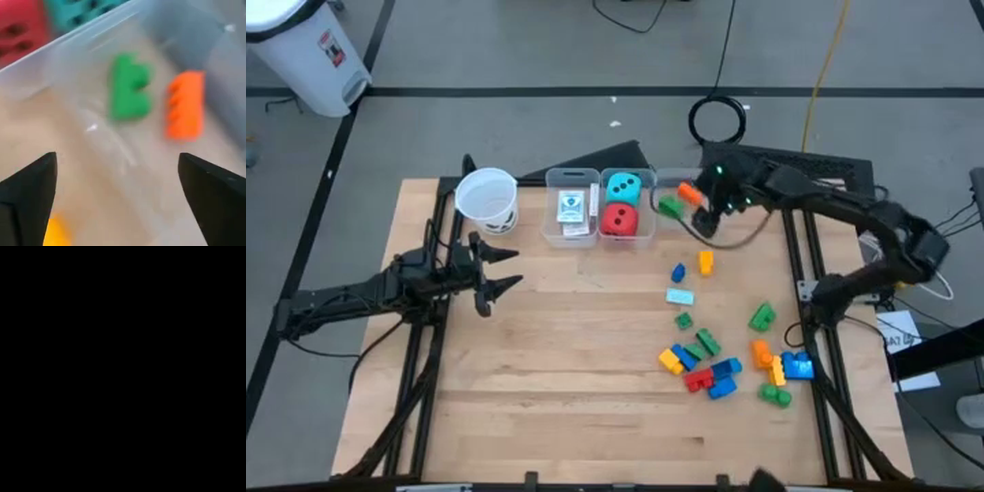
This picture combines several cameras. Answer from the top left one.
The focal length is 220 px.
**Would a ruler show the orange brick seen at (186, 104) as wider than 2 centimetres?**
yes

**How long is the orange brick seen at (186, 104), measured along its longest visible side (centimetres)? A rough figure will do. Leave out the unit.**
7

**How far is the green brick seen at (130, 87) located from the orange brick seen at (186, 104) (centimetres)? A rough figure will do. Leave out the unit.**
6

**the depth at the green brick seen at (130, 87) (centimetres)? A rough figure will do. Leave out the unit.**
24

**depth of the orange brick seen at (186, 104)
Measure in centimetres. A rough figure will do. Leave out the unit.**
24

